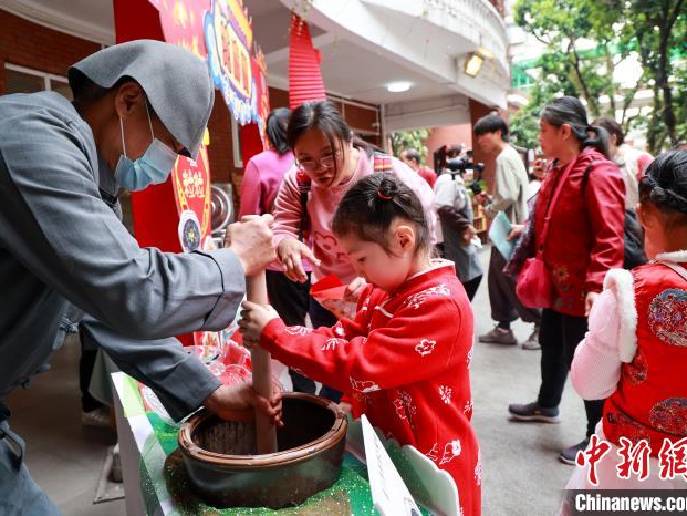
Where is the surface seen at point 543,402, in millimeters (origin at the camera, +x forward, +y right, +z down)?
(3218, 1158, 836)

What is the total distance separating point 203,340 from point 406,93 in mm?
10498

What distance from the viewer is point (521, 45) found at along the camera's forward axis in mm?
27183

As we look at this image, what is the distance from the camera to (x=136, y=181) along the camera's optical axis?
1270mm

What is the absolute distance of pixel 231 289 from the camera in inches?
40.1

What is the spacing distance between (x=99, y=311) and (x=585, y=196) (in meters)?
2.17

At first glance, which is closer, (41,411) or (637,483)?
(637,483)

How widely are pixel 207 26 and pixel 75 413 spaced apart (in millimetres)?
2565

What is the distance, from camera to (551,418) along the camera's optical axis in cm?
325

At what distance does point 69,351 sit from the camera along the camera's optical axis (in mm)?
5042

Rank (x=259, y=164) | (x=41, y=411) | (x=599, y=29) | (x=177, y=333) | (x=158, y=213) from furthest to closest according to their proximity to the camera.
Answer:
(x=599, y=29) → (x=41, y=411) → (x=259, y=164) → (x=158, y=213) → (x=177, y=333)

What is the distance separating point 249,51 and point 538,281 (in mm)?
2515

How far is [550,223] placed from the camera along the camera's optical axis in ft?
8.44

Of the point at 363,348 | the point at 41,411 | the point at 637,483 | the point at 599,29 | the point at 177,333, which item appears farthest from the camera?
the point at 599,29

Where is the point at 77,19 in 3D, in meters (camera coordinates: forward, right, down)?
(5.68, -2.77, -2.49)

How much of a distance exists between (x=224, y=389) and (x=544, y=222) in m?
1.85

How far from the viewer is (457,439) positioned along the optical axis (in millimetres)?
1275

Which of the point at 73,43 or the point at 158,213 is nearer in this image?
the point at 158,213

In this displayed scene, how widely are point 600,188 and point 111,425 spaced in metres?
2.89

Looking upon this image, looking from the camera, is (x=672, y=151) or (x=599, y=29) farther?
(x=599, y=29)

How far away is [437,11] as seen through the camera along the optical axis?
7979mm

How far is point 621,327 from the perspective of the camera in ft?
5.09

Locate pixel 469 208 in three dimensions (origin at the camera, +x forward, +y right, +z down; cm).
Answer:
(450, 102, -40)
